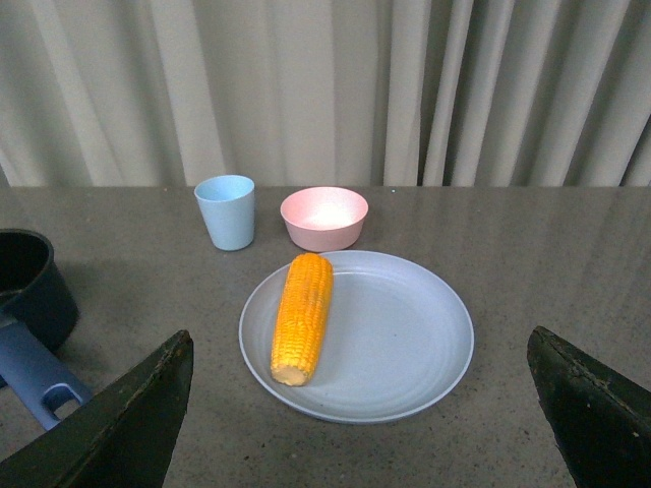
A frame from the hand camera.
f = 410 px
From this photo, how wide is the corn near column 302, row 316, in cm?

4.8 cm

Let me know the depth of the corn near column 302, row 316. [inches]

14.8 in

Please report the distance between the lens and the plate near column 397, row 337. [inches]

16.1 in

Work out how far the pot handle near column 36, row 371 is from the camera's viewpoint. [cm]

27.5 cm

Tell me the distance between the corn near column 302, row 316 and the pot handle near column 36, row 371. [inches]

8.1 in

